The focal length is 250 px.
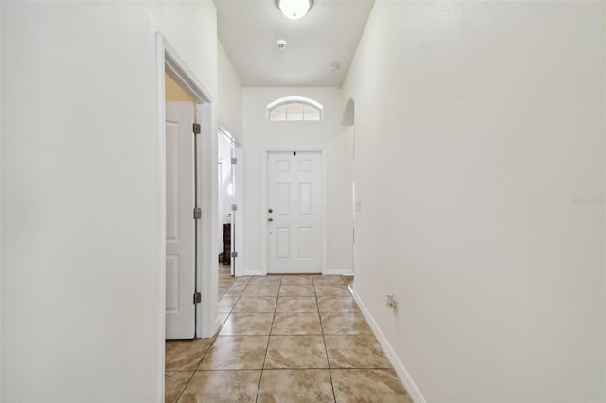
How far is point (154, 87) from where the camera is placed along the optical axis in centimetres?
129

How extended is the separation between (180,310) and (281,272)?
6.85 feet

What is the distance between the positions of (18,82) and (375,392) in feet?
6.93

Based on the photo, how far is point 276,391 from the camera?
1573 mm

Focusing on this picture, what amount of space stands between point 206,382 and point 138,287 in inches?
36.5

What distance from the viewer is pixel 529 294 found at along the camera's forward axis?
0.75 metres

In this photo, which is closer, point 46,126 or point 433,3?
point 46,126

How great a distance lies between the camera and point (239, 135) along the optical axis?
12.2ft

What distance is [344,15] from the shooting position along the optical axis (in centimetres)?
244

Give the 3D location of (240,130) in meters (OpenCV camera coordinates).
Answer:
(-0.94, -1.08, 3.84)

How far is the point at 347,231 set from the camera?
13.3ft

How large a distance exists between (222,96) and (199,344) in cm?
254

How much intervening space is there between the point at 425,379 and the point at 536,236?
105cm

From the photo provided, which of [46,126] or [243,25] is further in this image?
[243,25]

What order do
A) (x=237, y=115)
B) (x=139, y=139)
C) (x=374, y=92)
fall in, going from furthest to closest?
1. (x=237, y=115)
2. (x=374, y=92)
3. (x=139, y=139)

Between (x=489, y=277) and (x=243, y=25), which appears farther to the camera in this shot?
(x=243, y=25)

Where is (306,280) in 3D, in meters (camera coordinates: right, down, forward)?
(0.05, 1.18, 3.78)

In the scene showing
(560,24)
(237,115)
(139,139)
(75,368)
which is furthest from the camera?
(237,115)

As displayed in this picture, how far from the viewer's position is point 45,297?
2.47 ft

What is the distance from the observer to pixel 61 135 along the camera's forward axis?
79cm

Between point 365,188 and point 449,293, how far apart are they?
4.94 ft

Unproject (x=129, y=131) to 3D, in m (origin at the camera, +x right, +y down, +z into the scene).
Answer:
(-0.75, -0.30, 1.10)

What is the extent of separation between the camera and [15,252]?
682 mm
